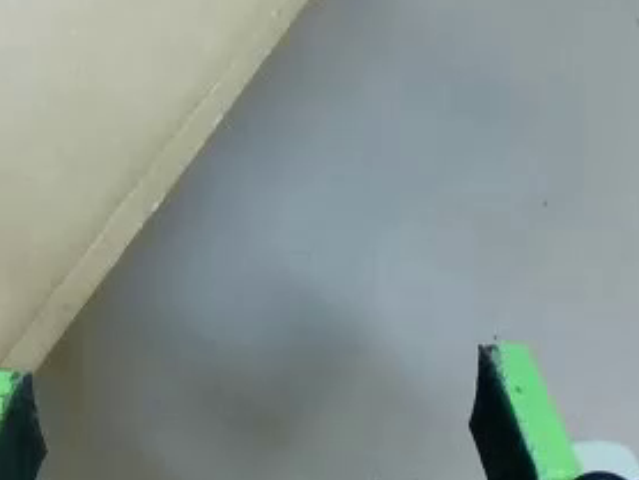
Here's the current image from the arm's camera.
Distance, the surface at (385, 313) to the surface at (555, 462) (centimetres)? No need to be exact.

16 cm

What's the range from the camera to the surface at (573, 354) (centimetres)? No need to be exact.

29 cm

Which is closer to the camera if you compare the surface at (555, 462) and the surface at (575, 40)?

the surface at (555, 462)

Along the viewing direction, how far away is the surface at (587, 35) (centimetres)? No need to be exact.

30 cm

Would you say the surface at (293, 161) lies more than 60 cm from where the camera is? (yes/no)

no

Straight-line distance, the surface at (587, 35) to the surface at (573, 354) (centimetres)? No need to be exact.

12 cm

